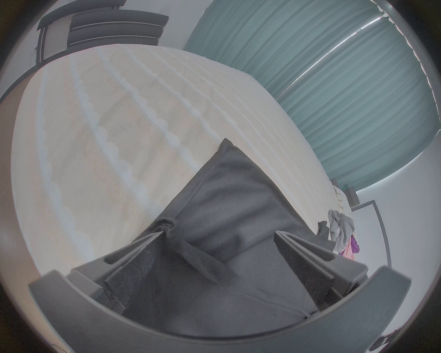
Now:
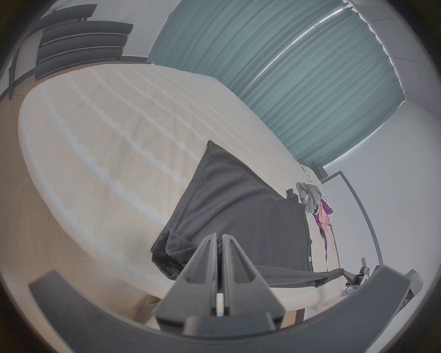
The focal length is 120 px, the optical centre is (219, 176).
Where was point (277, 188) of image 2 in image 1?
[308, 219]
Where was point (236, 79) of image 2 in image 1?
[274, 79]
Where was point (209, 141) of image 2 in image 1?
[225, 140]
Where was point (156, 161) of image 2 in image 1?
[119, 163]
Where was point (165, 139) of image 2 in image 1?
[150, 129]
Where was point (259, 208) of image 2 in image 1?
[279, 256]
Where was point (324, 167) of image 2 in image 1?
[357, 192]
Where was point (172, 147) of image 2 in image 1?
[155, 142]
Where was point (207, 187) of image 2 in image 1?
[197, 220]
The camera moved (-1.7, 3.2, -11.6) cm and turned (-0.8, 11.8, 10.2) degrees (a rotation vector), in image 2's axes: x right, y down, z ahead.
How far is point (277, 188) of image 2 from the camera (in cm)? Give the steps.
Match in image 1: (308, 219)
Lens distortion: too large to triangulate
Depth ≈ 46.4 cm
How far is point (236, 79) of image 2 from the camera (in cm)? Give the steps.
Match in image 1: (274, 79)
Lens distortion: too large to triangulate
Depth ≈ 125.1 cm
